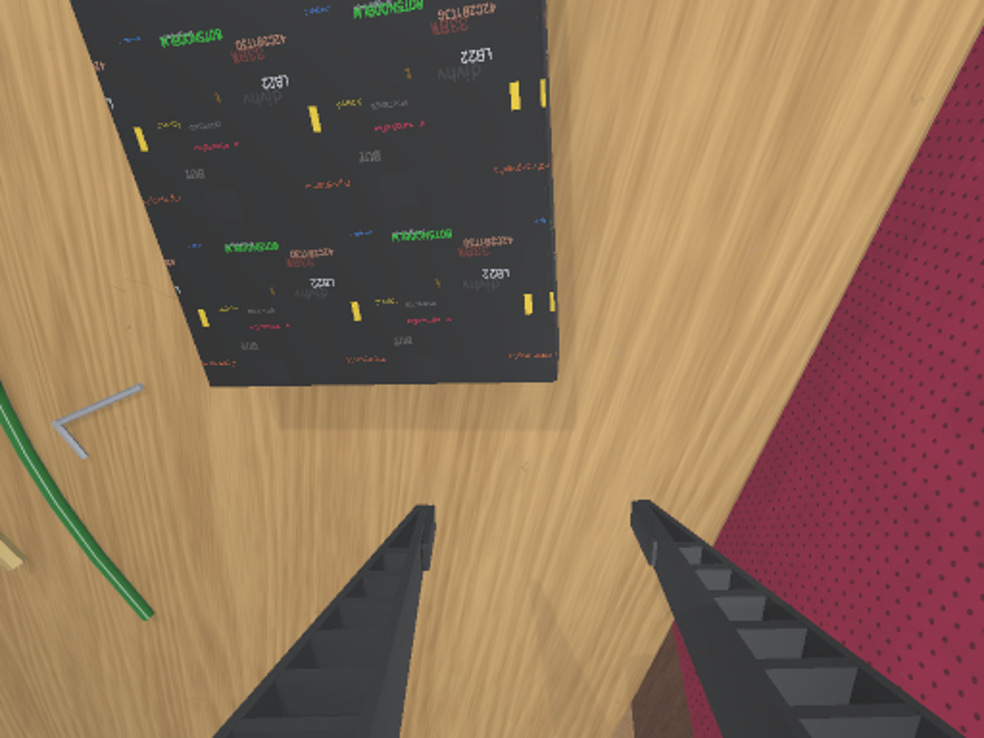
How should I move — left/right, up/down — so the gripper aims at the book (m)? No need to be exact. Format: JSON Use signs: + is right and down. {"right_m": -0.05, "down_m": -0.08}
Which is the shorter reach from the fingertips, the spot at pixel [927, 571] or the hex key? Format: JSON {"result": "hex key"}
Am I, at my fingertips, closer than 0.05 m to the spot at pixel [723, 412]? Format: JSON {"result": false}
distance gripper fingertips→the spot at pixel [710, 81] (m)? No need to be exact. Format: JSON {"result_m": 0.12}
